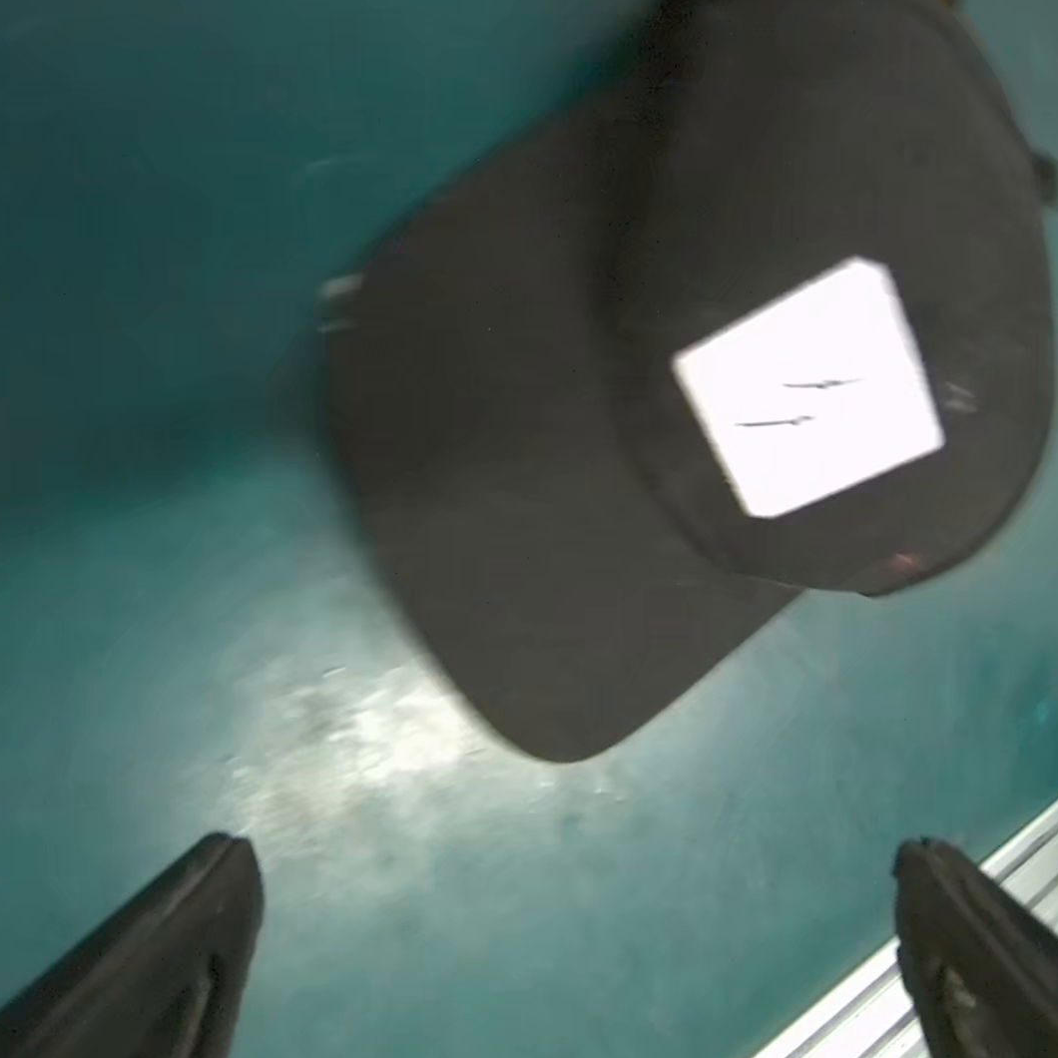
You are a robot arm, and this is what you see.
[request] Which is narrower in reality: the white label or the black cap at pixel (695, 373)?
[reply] The white label
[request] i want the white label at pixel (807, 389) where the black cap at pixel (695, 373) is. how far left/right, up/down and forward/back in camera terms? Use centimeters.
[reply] 2.7 centimetres to the left, then 0.4 centimetres up, then 0.5 centimetres forward
